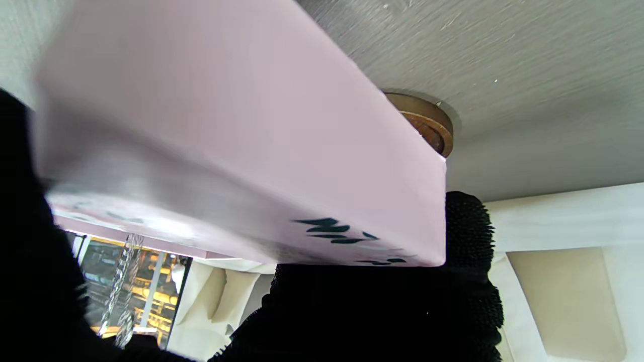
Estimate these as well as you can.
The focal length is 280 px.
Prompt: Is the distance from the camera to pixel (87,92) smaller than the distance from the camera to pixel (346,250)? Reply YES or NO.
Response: YES

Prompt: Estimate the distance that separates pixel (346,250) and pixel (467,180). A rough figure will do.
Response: 312 mm

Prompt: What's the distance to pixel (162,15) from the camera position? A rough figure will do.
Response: 40 mm

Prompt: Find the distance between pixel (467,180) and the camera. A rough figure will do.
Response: 336 mm

